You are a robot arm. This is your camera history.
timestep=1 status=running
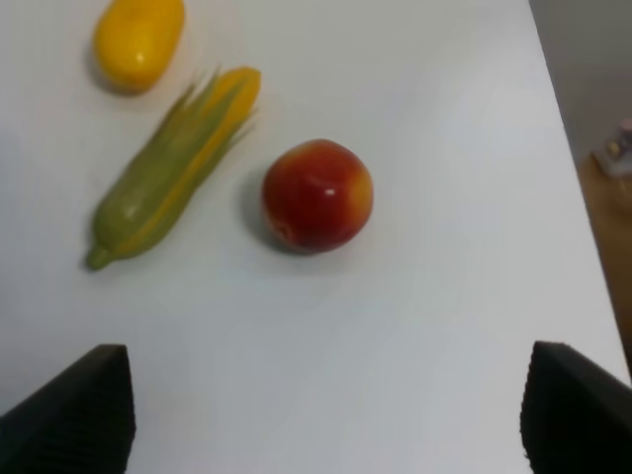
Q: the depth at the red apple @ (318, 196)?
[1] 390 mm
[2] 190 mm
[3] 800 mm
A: 1
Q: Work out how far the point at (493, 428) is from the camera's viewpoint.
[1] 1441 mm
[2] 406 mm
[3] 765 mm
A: 2
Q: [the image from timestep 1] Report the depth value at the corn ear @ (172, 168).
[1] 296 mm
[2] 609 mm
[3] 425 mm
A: 3
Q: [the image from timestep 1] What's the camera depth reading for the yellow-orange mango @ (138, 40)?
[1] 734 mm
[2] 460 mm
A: 2
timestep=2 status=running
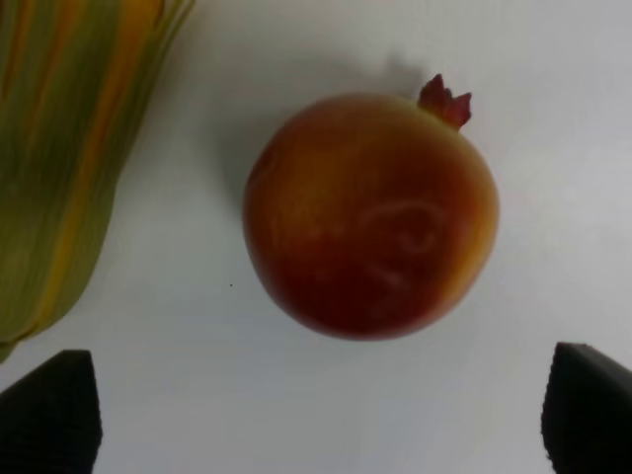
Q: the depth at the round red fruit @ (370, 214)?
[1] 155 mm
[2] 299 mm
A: 1
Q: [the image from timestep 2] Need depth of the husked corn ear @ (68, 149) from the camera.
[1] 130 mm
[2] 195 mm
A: 2
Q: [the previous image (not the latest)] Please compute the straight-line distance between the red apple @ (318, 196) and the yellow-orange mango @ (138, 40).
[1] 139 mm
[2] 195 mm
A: 2
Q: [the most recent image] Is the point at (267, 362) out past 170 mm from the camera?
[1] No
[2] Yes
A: 2
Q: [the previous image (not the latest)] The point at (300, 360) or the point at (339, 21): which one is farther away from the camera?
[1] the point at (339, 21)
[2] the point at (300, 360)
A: 1
